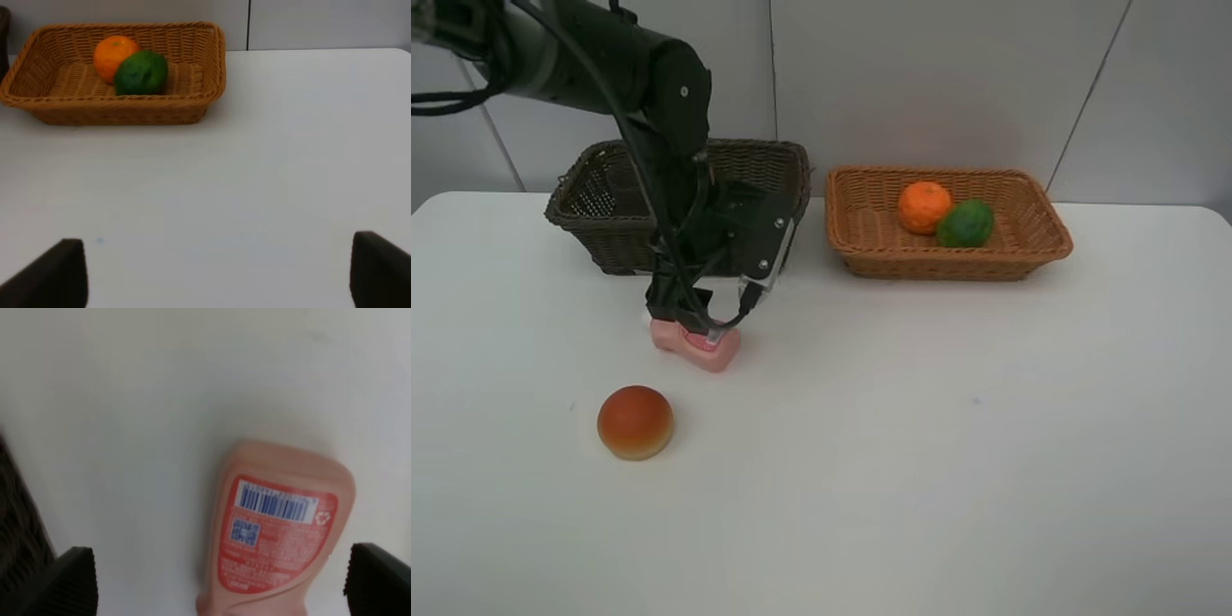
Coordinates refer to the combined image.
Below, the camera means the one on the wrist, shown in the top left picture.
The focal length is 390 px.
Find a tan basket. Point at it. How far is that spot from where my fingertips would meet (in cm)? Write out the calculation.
Where the fingertips would meet: pixel (215, 252), depth ≈ 12.0 cm
Tan basket: pixel (116, 115), depth ≈ 52.6 cm
Forward = object depth - fingertip depth = 52.6 - 12.0 = 40.6 cm
Right of the fingertips ≈ -12.4 cm
Down from the fingertips ≈ -8.3 cm
Straight-line distance = √(forward² + right² + down²) = √(40.6² + (-12.4)² + (-8.3)²) = 43.3 cm
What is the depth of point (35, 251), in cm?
42.2
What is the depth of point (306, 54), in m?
0.665
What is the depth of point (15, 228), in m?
0.443
